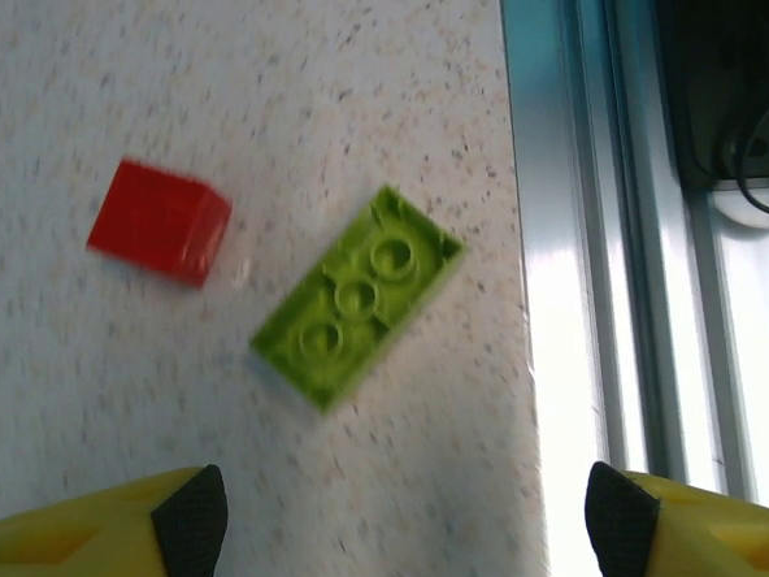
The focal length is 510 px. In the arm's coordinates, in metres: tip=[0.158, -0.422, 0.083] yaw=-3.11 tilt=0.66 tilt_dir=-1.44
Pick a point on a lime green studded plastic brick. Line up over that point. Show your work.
Lime green studded plastic brick: at (357, 306)
Spot straight below the gripper: (424, 458)
Offset right in the image ~ -0.019 m
Offset up in the image ~ 0.046 m
Image right, in the arm's axes = (cos(yaw), sin(yaw)) = (cos(-3.11), sin(-3.11)) = (-1.000, -0.032)
Image up, in the arm's axes = (-sin(yaw), cos(yaw)) = (0.032, -1.000)
Move = offset right * image right + offset up * image up = -0.019 * (-1.000, -0.032) + 0.046 * (0.032, -1.000) = (0.020, -0.045) m
Target = tip + move = (0.158, -0.422) + (0.020, -0.045) = (0.178, -0.467) m
Distance to move = sqrt(0.020**2 + (-0.045)**2) = 0.049 m
Lined up before moving (within 0.02 m)? 0.049 >= 0.02, so no
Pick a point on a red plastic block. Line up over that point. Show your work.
Red plastic block: at (160, 221)
Spot straight below the gripper: (424, 458)
Offset right in the image ~ -0.081 m
Offset up in the image ~ 0.073 m
Image right, in the arm's axes = (cos(yaw), sin(yaw)) = (cos(-3.11), sin(-3.11)) = (-1.000, -0.032)
Image up, in the arm's axes = (-sin(yaw), cos(yaw)) = (0.032, -1.000)
Move = offset right * image right + offset up * image up = -0.081 * (-1.000, -0.032) + 0.073 * (0.032, -1.000) = (0.083, -0.070) m
Target = tip + move = (0.158, -0.422) + (0.083, -0.070) = (0.241, -0.492) m
Distance to move = sqrt(0.083**2 + (-0.070)**2) = 0.109 m
Lined up before moving (within 0.02 m)? 0.109 >= 0.02, so no
